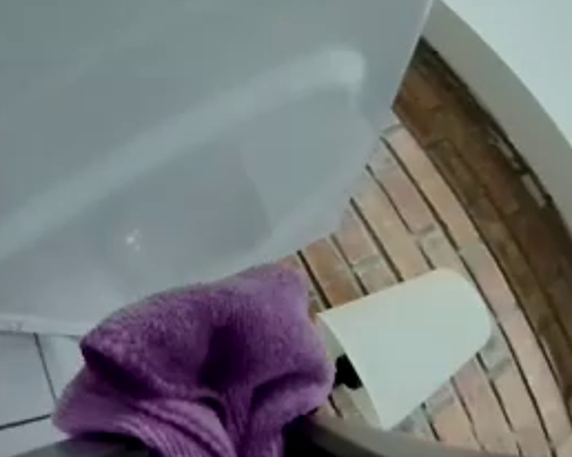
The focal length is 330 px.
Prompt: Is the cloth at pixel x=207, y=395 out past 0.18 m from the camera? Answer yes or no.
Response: no

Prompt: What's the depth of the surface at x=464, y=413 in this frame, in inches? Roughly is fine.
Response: 18 in

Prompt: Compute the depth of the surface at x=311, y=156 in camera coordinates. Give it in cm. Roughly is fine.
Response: 17 cm

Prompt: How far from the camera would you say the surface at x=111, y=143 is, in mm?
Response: 94 mm

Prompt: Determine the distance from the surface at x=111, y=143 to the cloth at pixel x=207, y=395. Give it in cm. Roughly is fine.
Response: 8 cm

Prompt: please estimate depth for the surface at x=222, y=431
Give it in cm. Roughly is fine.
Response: 8 cm

